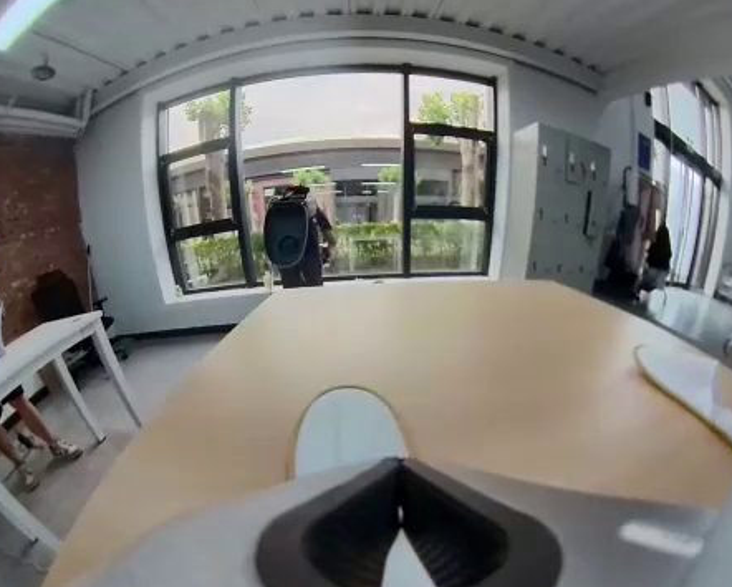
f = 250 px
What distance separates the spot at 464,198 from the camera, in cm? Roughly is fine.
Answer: Roughly 233 cm from the viewpoint.
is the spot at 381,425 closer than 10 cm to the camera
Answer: no
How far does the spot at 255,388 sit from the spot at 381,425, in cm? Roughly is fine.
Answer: My estimate is 18 cm.
